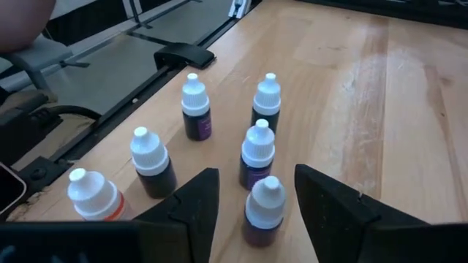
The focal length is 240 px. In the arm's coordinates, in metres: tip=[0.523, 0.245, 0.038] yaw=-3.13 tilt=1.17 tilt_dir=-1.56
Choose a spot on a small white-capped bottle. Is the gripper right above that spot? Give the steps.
Small white-capped bottle: pixel (264, 210)
Spot straight below the gripper: (253, 211)
Gap right in the image ≈ 0.001 m
Gap up in the image ≈ -0.019 m
Image right, in the arm's axes = (cos(yaw), sin(yaw)) = (cos(-3.13), sin(-3.13)) = (-1.000, -0.012)
Image up, in the arm's axes = (-sin(yaw), cos(yaw)) = (0.012, -1.000)
Move = gap right · image right + gap up · image up = 0.001 · (-1.000, -0.012) + (-0.019) · (0.012, -1.000) = (-0.001, 0.019) m
Target = tip + move = (0.523, 0.245) + (-0.001, 0.019) = (0.522, 0.264) m
Distance to move = √((-0.001)² + 0.019²) = 0.019 m
Lined up (within 0.02 m)? 0.019 < 0.02, so yes
